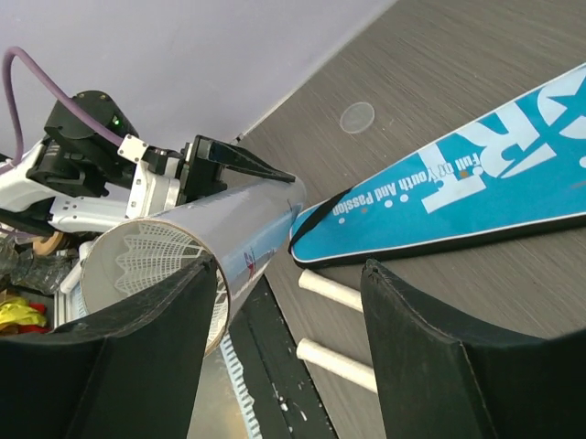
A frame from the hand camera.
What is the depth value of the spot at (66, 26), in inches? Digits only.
23.7
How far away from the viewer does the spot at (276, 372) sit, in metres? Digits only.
0.544
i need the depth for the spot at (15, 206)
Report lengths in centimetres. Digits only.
52.0
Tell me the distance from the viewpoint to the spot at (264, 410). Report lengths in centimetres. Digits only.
53.0
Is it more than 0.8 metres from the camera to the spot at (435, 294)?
nope
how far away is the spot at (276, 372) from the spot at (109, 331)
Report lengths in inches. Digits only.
20.4
